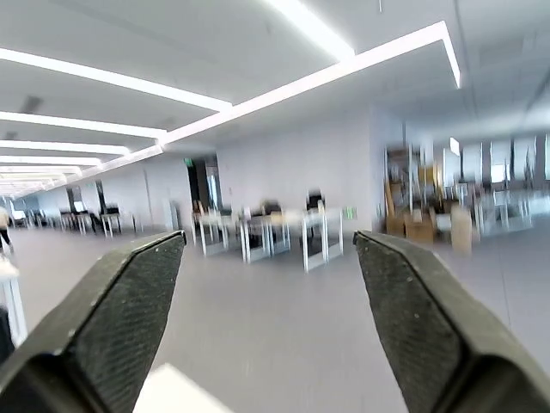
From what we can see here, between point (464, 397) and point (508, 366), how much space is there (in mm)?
11

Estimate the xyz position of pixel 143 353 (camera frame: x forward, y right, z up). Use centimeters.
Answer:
(7.0, -3.4, -3.5)

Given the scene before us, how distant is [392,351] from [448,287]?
2.5cm

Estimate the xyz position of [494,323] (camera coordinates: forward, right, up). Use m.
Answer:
(0.053, 0.046, -0.021)

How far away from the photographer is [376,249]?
8.0cm

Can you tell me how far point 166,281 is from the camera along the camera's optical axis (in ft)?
0.278

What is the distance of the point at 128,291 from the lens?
6.5 cm

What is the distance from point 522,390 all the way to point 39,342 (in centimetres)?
8.9

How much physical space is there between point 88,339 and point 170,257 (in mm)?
37

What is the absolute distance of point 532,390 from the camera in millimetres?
44

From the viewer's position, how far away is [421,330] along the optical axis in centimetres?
6.0

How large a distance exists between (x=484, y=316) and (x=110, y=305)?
3.20 inches

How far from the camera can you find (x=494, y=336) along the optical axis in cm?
5.1

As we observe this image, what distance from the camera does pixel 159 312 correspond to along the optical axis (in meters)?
0.079

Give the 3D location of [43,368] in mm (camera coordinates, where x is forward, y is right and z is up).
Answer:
(48, -43, -27)

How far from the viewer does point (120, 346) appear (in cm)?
6.2

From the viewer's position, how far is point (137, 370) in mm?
67
